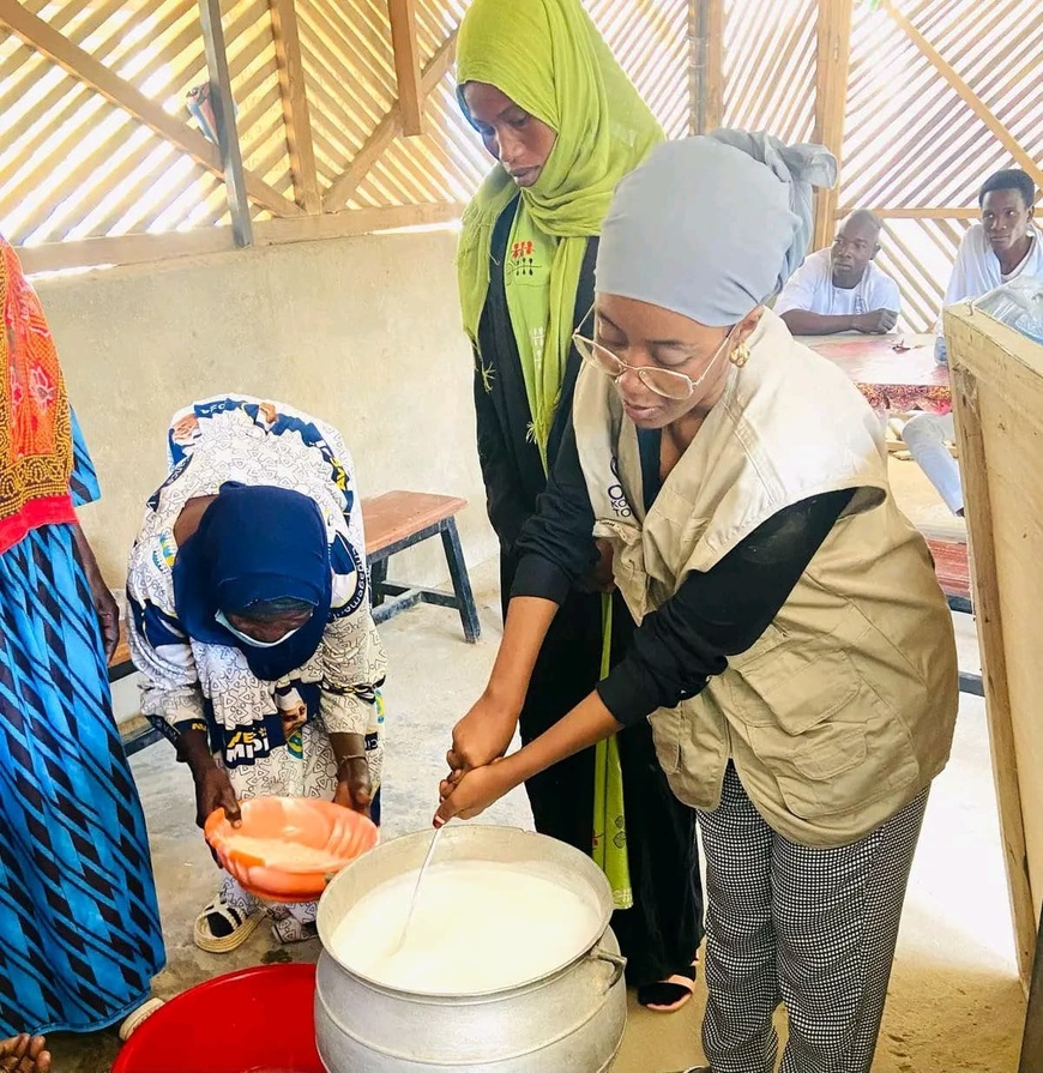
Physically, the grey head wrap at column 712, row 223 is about thirty-one centimetres in length.
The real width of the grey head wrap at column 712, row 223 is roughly twenty-one centimetres.
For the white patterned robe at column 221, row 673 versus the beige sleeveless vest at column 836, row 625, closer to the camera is the beige sleeveless vest.
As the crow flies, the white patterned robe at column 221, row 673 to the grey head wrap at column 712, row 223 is one hundred twenty centimetres.
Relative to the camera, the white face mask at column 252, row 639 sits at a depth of two hundred forty-four centimetres.
